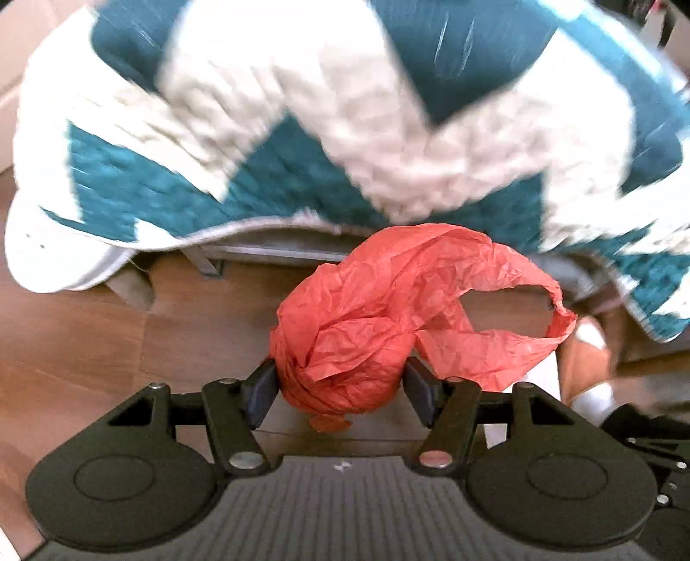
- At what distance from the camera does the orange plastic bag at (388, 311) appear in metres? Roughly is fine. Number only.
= 0.14
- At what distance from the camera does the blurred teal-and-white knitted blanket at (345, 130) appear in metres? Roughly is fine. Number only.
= 0.15
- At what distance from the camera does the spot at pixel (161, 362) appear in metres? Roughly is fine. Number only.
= 0.41
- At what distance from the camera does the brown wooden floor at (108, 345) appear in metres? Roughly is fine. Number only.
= 0.41
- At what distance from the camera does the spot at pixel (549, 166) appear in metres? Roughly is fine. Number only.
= 0.15
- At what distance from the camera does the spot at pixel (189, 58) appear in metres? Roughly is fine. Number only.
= 0.11
